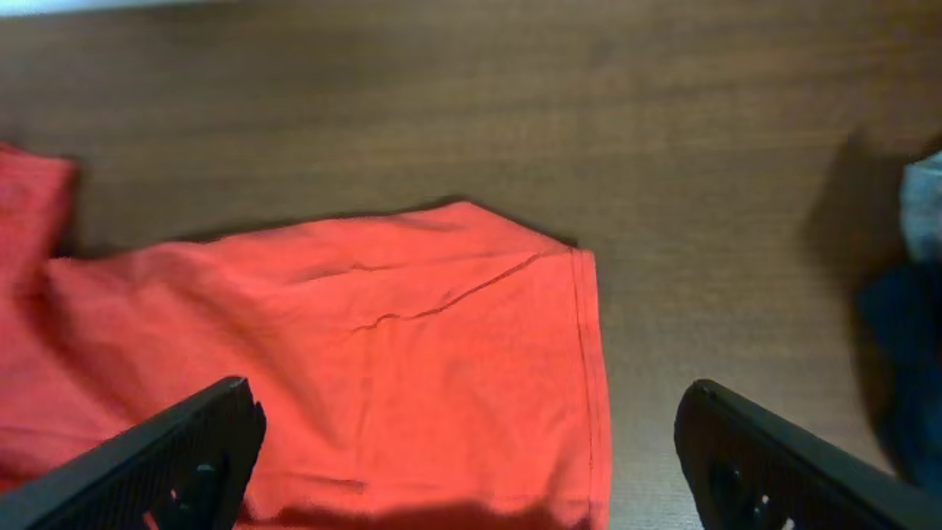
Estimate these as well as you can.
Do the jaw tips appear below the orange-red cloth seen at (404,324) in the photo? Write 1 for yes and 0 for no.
1

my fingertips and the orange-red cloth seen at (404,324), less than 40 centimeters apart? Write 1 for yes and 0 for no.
1

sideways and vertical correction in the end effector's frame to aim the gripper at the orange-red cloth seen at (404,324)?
left 4.4 centimeters / down 10.1 centimeters

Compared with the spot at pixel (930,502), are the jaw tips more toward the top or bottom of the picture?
top

